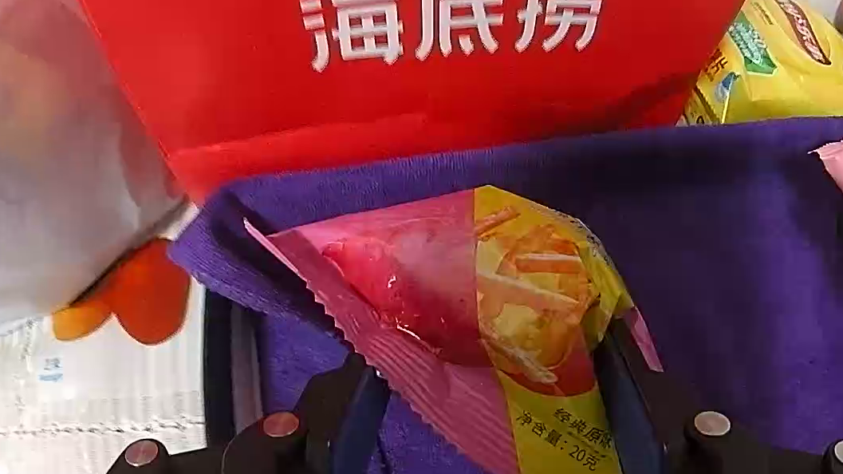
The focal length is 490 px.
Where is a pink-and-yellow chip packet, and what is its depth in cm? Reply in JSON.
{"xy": [478, 300], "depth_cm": 9.7}
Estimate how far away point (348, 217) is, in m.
0.12
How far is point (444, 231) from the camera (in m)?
0.11
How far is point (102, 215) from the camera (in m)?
0.15
